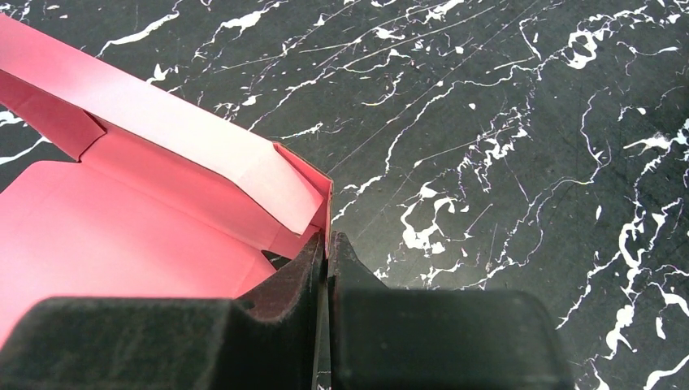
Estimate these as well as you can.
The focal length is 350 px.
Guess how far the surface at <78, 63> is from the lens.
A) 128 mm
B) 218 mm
A
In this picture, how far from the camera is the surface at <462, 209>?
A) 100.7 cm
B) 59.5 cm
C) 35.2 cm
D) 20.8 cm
D
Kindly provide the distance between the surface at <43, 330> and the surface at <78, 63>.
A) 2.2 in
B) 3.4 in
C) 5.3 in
C
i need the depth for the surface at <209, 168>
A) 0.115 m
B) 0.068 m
A
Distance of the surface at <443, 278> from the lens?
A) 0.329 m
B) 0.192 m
B
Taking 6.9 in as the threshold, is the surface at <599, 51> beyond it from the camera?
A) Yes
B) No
A
